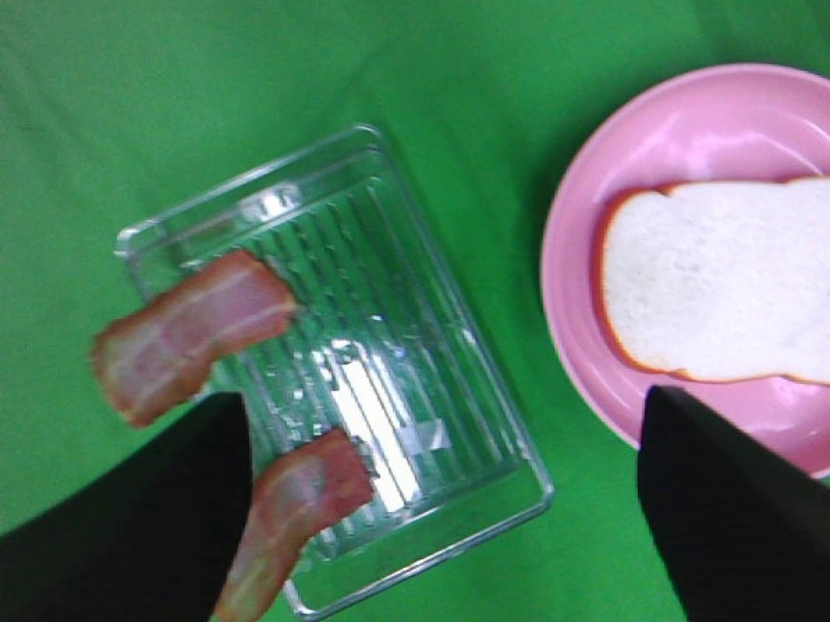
<question>If the hand keeps moving straight where it points, how far until the fingertips are level with the bacon strip located at (153, 356), in meters?</question>
<answer>0.163</answer>
<question>Which side of the fingers is the bacon strip located at (153, 356) on, and how far over, in meters? Positive means right.</question>
<answer>-0.122</answer>
<question>The plate located at (741, 120): left or right of the hand?</question>
<answer>right</answer>
